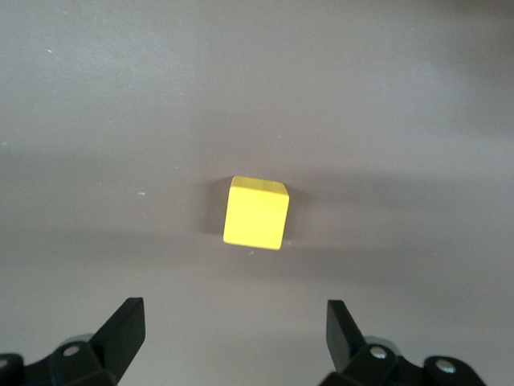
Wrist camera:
Q1. How much space is there between your fingertips and the block at (255,213)? (Unit: centimetres) Round it. Return JSON.
A1. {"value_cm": 10}

